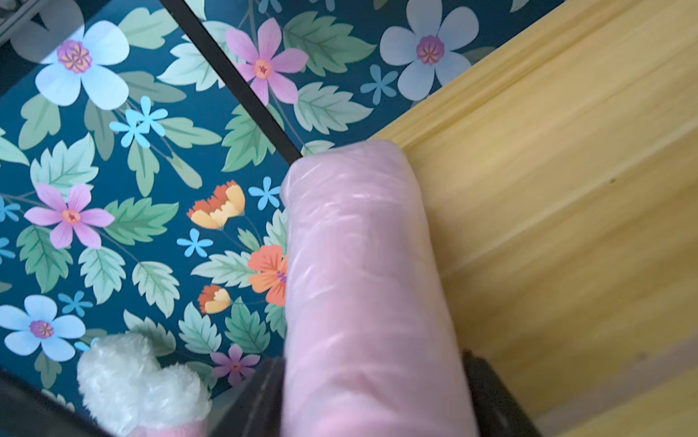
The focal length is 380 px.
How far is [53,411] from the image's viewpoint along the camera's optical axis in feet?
0.268

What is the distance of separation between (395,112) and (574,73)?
189 millimetres

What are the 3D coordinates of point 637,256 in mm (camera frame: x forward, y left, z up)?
(107, -81, -9)

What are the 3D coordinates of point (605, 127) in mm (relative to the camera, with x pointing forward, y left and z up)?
(142, -100, 33)

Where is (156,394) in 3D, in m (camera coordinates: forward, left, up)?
(0.330, 0.152, -0.126)

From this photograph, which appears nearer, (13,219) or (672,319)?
(672,319)

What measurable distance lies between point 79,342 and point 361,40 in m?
0.446

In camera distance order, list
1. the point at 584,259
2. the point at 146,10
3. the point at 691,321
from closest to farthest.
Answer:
the point at 691,321 < the point at 584,259 < the point at 146,10

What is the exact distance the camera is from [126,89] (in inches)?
12.89

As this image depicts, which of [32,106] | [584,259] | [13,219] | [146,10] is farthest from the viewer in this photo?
[13,219]

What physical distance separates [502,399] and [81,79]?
1.247 feet

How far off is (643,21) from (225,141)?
1.054 ft

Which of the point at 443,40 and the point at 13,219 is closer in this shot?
the point at 443,40

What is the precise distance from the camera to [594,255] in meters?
0.115

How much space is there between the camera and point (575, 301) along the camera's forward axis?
0.361 feet

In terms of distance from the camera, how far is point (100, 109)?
1.098 ft

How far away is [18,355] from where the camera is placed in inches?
18.55

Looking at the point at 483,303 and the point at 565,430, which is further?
the point at 483,303

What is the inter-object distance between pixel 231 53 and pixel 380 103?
0.138 meters

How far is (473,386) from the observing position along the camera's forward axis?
0.290 feet

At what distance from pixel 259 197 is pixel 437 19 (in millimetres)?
231

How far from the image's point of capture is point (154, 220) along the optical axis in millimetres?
397

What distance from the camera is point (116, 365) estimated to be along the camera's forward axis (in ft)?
1.325
